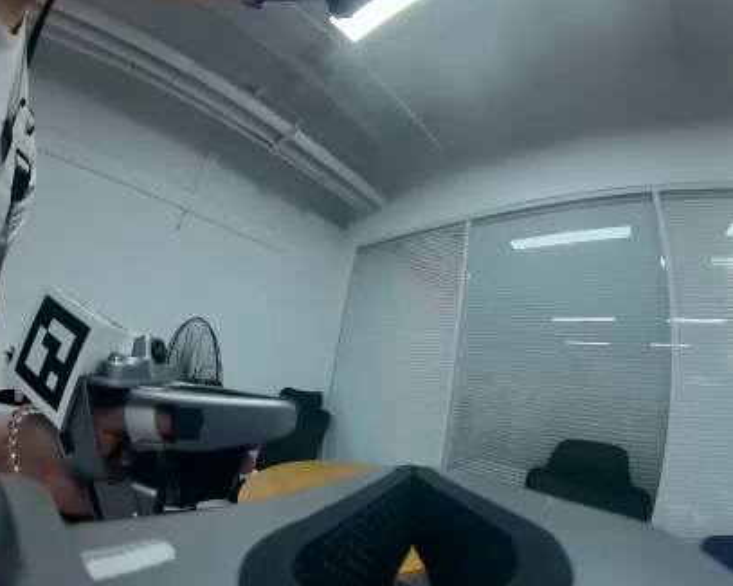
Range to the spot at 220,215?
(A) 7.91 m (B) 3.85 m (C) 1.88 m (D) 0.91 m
C

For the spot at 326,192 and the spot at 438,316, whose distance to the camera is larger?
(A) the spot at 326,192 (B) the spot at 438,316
A

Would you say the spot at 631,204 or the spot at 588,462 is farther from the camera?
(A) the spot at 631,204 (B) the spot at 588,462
A

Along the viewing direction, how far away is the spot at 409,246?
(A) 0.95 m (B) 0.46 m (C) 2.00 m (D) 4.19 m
C

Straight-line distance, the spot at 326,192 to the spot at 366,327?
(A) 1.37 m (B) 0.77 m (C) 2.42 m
A

